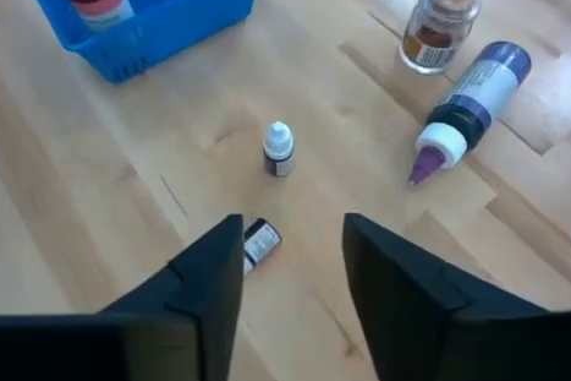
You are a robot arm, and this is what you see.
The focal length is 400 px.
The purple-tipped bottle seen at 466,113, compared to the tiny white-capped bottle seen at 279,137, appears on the right side in the image.
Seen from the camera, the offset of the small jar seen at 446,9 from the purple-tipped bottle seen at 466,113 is 0.008 m left, 0.067 m up and 0.008 m forward.
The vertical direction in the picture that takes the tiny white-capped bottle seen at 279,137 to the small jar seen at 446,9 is up.
